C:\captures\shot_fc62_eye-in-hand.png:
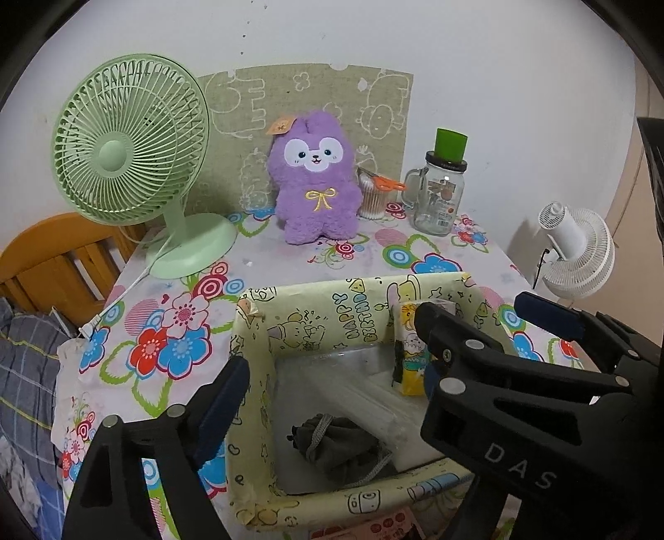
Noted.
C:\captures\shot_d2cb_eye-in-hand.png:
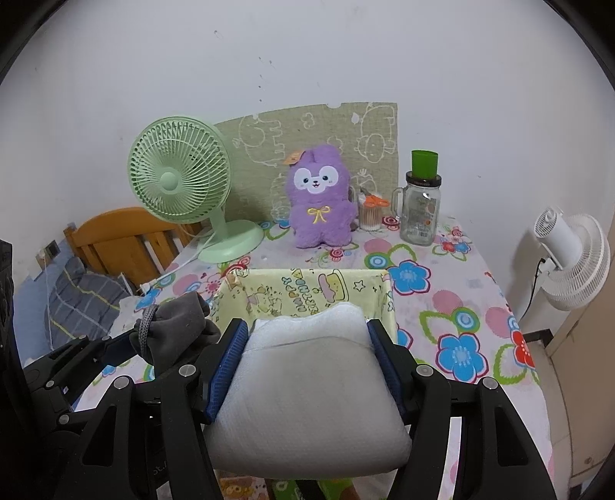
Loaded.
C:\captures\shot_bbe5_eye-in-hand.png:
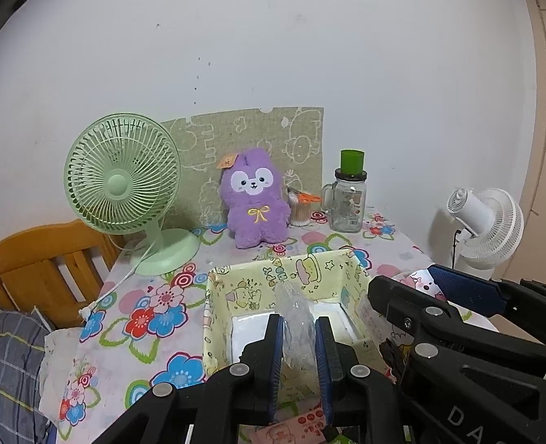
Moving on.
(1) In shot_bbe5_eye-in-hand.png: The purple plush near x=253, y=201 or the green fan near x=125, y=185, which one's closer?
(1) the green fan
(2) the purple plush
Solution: (1) the green fan
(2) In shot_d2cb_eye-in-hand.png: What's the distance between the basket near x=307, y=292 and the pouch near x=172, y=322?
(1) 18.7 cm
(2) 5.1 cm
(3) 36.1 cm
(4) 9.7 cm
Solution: (1) 18.7 cm
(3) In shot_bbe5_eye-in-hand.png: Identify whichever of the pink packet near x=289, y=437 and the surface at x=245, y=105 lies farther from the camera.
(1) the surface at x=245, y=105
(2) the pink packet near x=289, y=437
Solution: (1) the surface at x=245, y=105
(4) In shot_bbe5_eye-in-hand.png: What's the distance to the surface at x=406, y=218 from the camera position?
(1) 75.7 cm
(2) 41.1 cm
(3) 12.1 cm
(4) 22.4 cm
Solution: (1) 75.7 cm
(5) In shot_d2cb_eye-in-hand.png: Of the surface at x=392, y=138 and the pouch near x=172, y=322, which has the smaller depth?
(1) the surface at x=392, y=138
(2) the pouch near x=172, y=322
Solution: (2) the pouch near x=172, y=322
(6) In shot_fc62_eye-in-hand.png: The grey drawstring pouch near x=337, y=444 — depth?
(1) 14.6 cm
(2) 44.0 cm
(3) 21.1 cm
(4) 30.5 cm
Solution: (1) 14.6 cm
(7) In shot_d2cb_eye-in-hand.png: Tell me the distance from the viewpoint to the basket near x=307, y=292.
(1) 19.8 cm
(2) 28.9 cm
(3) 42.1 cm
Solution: (2) 28.9 cm
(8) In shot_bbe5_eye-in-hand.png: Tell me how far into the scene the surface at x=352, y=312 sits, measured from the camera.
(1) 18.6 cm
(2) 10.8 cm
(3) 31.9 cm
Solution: (3) 31.9 cm
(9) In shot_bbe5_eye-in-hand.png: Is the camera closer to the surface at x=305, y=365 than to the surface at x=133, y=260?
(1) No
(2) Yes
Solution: (2) Yes
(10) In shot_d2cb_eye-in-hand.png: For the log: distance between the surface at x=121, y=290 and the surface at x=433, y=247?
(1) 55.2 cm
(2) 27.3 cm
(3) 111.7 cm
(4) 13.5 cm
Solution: (3) 111.7 cm
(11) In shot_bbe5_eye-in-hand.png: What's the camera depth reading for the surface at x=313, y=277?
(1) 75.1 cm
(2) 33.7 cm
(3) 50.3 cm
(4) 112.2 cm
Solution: (2) 33.7 cm
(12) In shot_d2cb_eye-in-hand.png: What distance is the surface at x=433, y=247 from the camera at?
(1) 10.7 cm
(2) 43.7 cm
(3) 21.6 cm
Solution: (2) 43.7 cm
